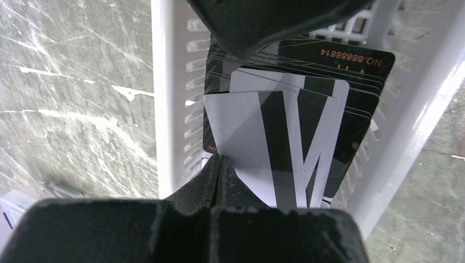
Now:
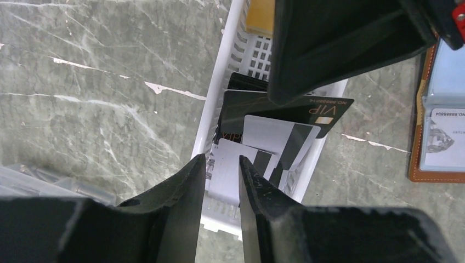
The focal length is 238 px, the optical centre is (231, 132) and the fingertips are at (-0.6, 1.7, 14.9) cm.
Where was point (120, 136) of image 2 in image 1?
[110, 154]
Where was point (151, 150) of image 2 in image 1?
[145, 171]
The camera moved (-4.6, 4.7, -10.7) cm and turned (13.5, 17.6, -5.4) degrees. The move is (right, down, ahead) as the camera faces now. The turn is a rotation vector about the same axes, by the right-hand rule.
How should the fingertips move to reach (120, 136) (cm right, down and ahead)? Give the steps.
Match in image 1: (110, 154)
Lens distortion: small
Corrected for the turn = (110, 154) rotated by (-13.5, -17.6, 5.4) degrees = (-20, 207)
Disparity in x = -20 - 120 = -140 px
Pixels from centre = -20 - 231 = -251 px
Depth = (focal length * move right - pixels from centre * move ahead) / disparity = (238 * (-4.6) - (-251) * (-10.7)) / (-140) = (-1094.8 - 2685.7) / (-140) = -3780.5 / (-140) = 27.0 cm
Right of the camera = (x - centre x) * depth / focal length = (120 - 231) * 27.0 / 238 = -12.6 cm
Down from the camera = (y - centre y) * depth / focal length = (136 - 132) * 27.0 / 238 = 0.5 cm
Offset = (right, down, depth) - fingertips = (-12.6, 0.5, 27.0) - (-0.6, 1.7, 14.9) = (-12.0, -1.2, 12.1) cm
Would the fingertips close on that exact spot? no
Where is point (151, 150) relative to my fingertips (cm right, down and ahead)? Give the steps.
Match in image 1: (145, 171)
Lens distortion: small
Corrected for the turn = (145, 171) rotated by (-13.5, -17.6, 5.4) degrees = (29, 232)
Disparity in x = 29 - 151 = -122 px
Pixels from centre = 29 - 231 = -202 px
Depth = (focal length * move right - pixels from centre * move ahead) / disparity = (238 * (-4.6) - (-202) * (-10.7)) / (-122) = (-1094.8 - 2161.4) / (-122) = -3256.2 / (-122) = 26.7 cm
Right of the camera ≈ -9.1 cm
Down from the camera ≈ 2.0 cm
Offset = (right, down, depth) - fingertips = (-9.1, 2.0, 26.7) - (-0.6, 1.7, 14.9) = (-8.5, 0.3, 11.8) cm
Would the fingertips close on that exact spot? no
